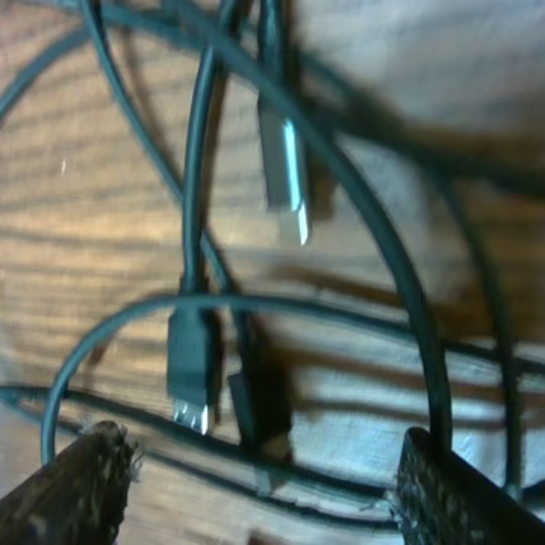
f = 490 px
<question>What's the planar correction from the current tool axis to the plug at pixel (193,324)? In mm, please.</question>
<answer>left by 21 and up by 4</answer>
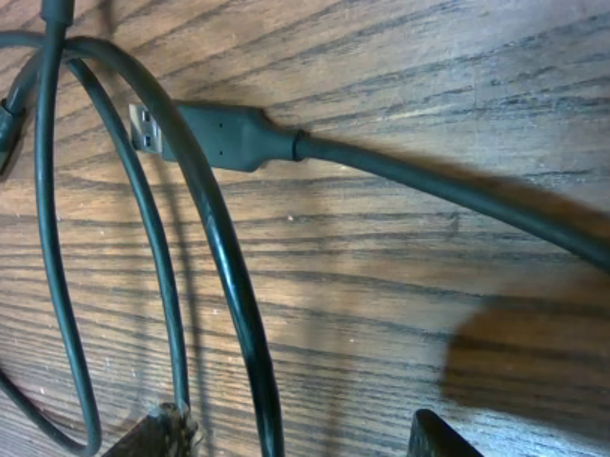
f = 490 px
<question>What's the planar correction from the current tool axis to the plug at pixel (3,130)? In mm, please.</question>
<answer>left by 96 and up by 43</answer>
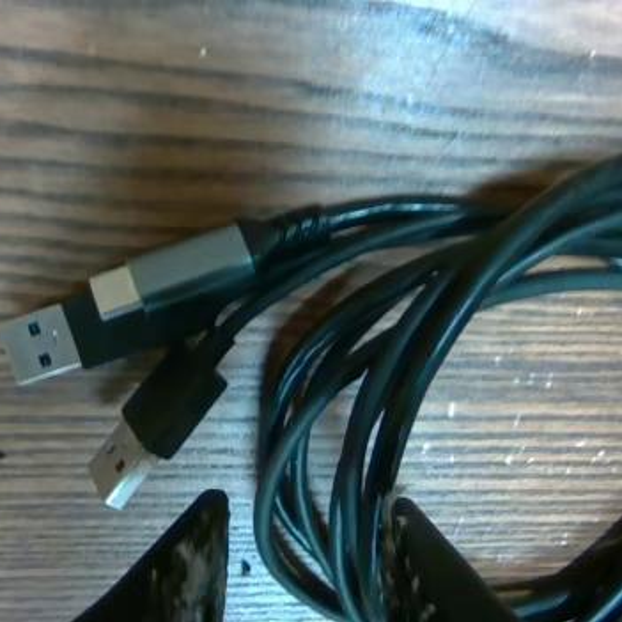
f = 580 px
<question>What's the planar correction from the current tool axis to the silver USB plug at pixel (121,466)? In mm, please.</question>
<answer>left by 34 and up by 2</answer>
